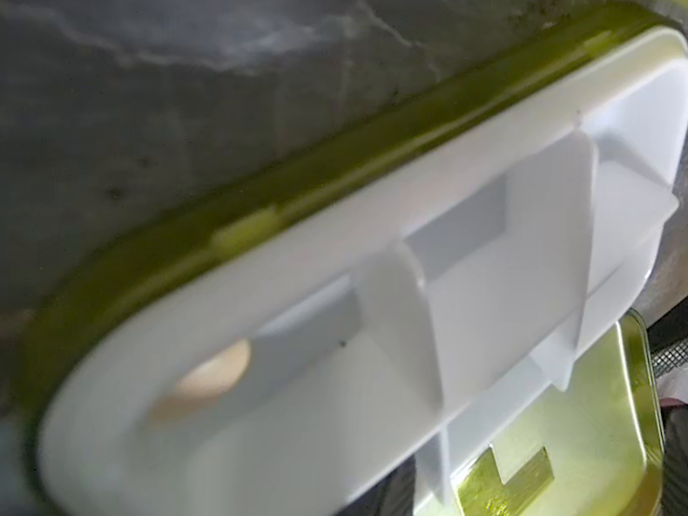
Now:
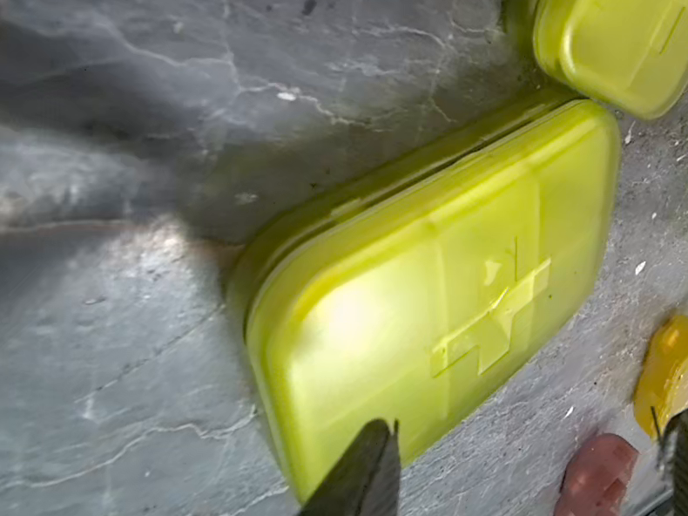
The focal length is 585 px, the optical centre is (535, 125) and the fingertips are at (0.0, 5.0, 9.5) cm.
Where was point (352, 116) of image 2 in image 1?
[175, 47]
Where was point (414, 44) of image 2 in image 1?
out of view
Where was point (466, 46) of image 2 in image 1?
out of view
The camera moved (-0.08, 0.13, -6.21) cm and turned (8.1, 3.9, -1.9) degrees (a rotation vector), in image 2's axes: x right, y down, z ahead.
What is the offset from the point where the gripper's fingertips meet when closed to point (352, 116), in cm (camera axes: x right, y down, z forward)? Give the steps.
Match in image 1: (175, 47)
Lens distortion: small
Without the rotation = (175, 47) rotated by (-8.1, -3.9, 1.9) degrees = (123, 116)
Shift in x = 123 - 352 = -229 px
Pixels from centre = 123 - 535 = -412 px
Depth = (focal length * move right - pixels from centre * move ahead) / shift = (585 * (-0.08) - (-412) * (-6.21)) / (-229) = (-46.8 - 2558.52) / (-229) = -2605.32 / (-229) = 11.4 cm
Right of the camera = (x - centre x) * depth / focal length = (352 - 535) * 11.4 / 585 = -3.6 cm
Down from the camera = (y - centre y) * depth / focal length = (116 - 125) * 11.4 / 585 = -0.2 cm
From the fingertips = (right, down, depth) - fingertips = (-3.6, -0.2, 11.4) - (0.0, 5.0, 9.5) = (-3.6, -5.2, 1.9) cm
Between the fingers? no
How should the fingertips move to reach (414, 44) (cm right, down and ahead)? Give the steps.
Match in image 1: out of view, so can't triangulate
Depth ~ 11.7 cm
Right of the camera = (x - centre x) * depth / focal length = (414 - 535) * 11.7 / 585 = -2.4 cm
Down from the camera = (y - centre y) * depth / focal length = (44 - 125) * 11.7 / 585 = -1.6 cm
From the fingertips = (right, down, depth) - fingertips = (-2.4, -1.6, 11.7) - (0.0, 5.0, 9.5) = (-2.4, -6.6, 2.2) cm
Between the fingers? no
